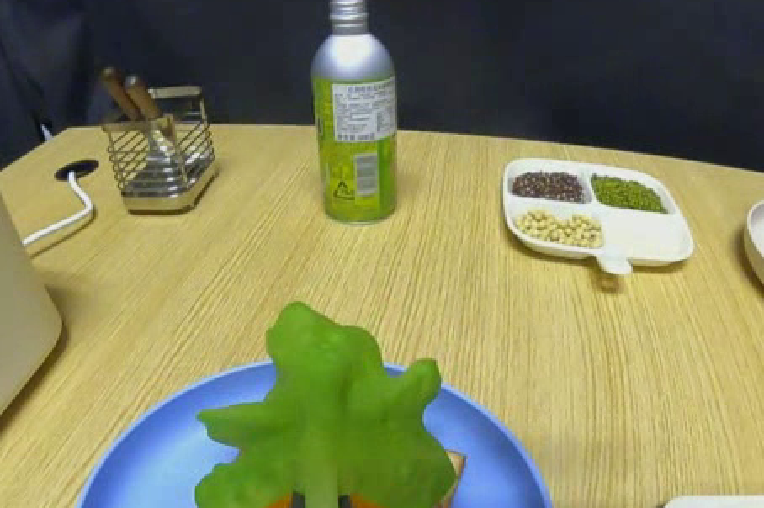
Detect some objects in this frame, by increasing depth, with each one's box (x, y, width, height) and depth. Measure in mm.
1. white divided tray: [500, 158, 193, 116], 392 mm
2. metal wire basket: [103, 86, 114, 126], 478 mm

